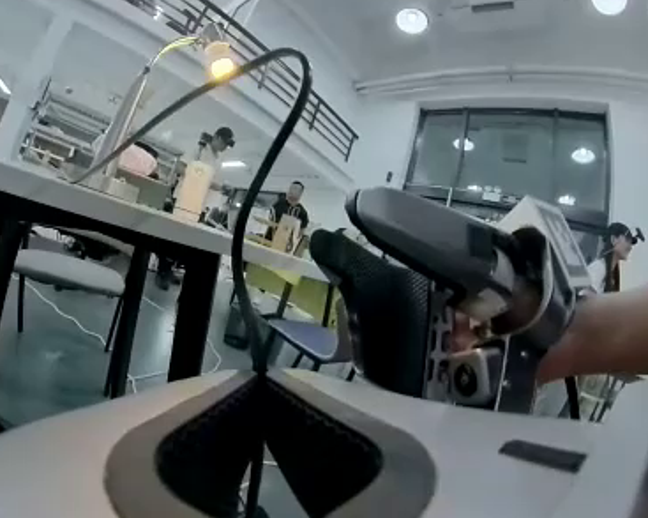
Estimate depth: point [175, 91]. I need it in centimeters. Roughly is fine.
Around 281 cm.
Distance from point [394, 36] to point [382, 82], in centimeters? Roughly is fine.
Close to 96 cm.
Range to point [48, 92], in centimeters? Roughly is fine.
I'd say 152 cm.
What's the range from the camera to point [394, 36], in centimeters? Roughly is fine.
Depth: 434 cm.
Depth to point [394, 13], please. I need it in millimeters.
It's about 3817 mm away.
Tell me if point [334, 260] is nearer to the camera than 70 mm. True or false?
False
